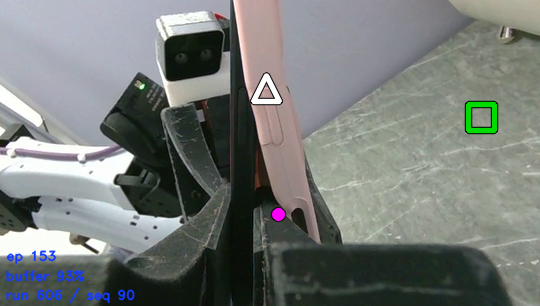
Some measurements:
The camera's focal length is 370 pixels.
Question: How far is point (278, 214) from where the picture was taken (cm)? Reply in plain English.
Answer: Roughly 10.8 centimetres from the viewpoint.

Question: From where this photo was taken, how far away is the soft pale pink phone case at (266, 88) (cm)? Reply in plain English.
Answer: 10.9 centimetres or so.

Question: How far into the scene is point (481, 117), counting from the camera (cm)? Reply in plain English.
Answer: Looks like 48.9 centimetres.

